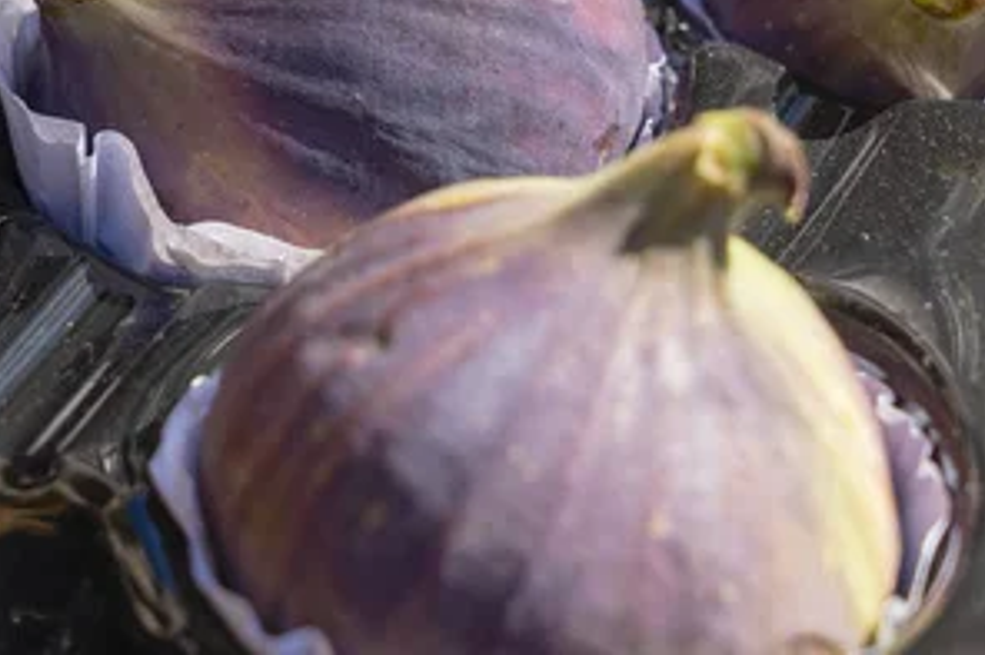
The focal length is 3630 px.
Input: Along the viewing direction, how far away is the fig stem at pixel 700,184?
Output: 0.253 m
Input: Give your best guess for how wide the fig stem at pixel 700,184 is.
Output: 0.010 m
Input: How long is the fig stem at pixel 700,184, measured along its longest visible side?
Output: 0.017 m
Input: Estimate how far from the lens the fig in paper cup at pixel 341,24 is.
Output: 0.299 m
